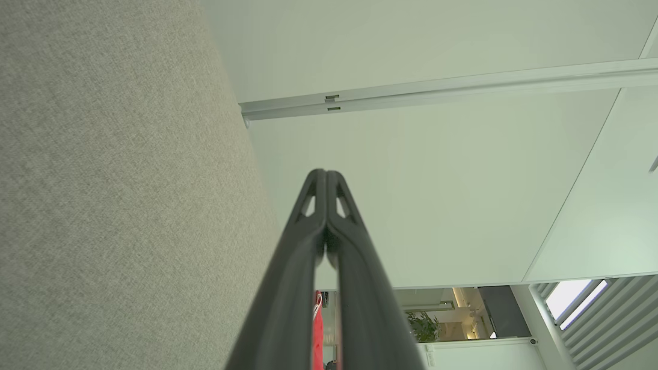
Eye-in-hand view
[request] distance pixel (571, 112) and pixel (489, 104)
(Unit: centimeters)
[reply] 21.0 cm
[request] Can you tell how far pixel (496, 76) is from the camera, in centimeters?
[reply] 67.0 cm
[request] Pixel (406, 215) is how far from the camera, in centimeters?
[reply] 96.9 cm
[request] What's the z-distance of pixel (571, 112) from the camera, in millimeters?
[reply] 728 mm
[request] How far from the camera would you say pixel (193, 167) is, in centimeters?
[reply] 24.9 cm
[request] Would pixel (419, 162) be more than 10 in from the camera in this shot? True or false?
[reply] True
